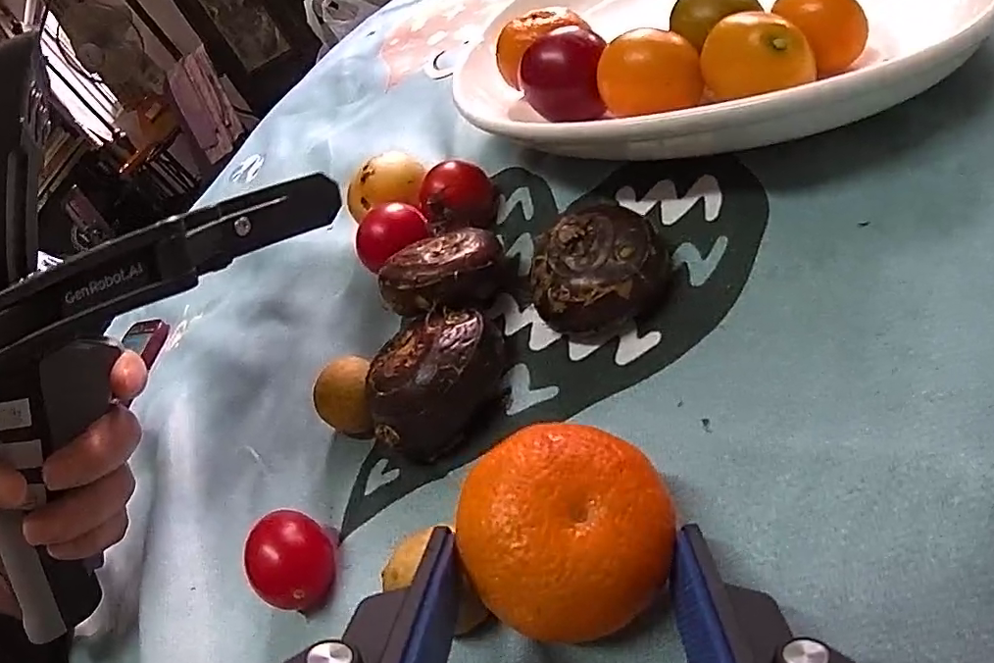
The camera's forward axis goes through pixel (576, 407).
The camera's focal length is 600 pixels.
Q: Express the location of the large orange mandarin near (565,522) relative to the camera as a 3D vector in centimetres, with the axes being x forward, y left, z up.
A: (10.9, 0.1, -2.4)
